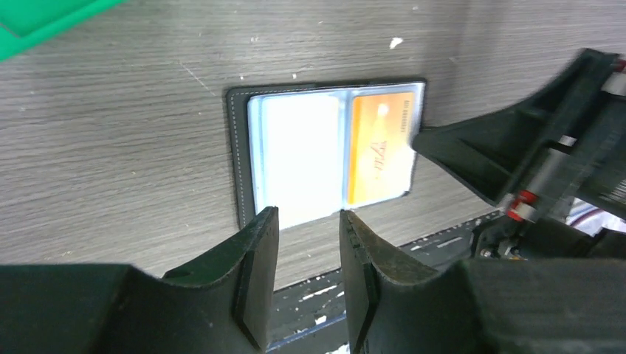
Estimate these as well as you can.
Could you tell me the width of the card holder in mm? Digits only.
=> 101
